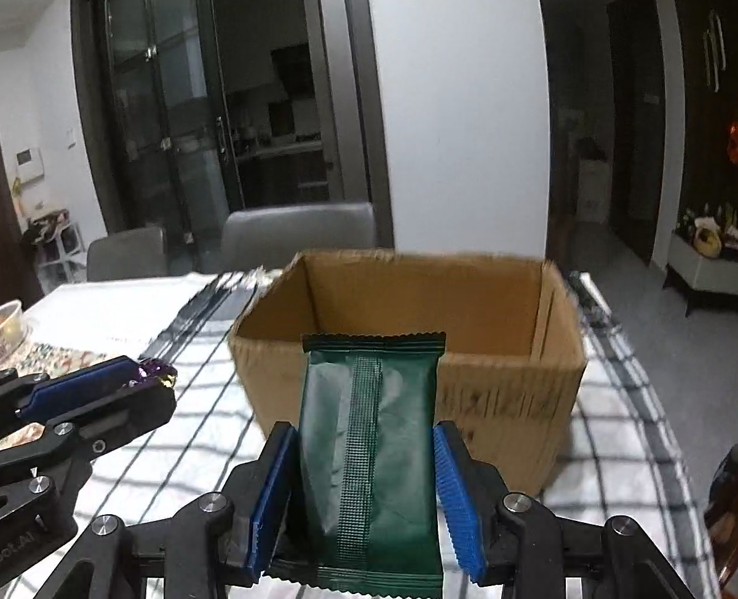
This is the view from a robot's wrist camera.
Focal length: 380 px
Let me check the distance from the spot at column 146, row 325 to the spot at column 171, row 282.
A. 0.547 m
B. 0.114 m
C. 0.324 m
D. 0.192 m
D
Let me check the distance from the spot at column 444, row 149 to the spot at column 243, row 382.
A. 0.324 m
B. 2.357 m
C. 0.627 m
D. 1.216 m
D
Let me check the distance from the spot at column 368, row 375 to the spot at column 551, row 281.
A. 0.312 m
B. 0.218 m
B
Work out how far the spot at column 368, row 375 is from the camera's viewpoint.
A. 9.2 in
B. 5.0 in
B
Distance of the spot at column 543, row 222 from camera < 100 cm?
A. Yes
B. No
B
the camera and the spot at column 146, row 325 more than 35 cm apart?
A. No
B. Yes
B
